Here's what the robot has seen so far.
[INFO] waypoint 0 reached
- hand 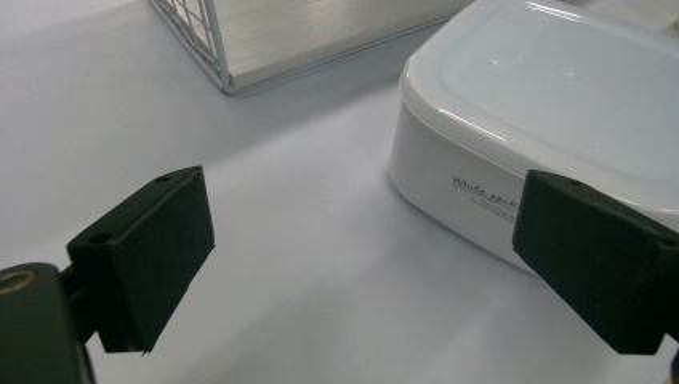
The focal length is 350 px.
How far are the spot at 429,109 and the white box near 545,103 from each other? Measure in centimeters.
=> 5.0 centimetres.
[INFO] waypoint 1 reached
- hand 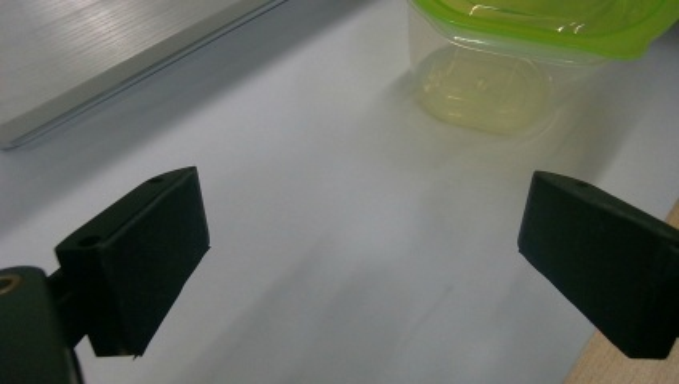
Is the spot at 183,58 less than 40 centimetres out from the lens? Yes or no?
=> Yes.
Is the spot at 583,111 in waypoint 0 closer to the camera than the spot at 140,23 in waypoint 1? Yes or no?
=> Yes.
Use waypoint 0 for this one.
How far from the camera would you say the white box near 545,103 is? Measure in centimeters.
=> 14.2 centimetres.
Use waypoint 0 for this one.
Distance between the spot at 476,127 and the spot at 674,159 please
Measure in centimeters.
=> 7.5 centimetres.
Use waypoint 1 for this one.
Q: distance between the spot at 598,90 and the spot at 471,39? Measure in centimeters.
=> 11.5 centimetres.
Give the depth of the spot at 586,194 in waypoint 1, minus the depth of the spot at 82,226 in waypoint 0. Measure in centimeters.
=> -8.1 centimetres.
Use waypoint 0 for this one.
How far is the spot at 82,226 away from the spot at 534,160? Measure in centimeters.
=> 18.9 centimetres.
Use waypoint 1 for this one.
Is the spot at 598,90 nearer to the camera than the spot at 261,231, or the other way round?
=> The spot at 261,231.
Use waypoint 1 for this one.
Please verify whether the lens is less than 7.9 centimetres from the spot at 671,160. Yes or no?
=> No.
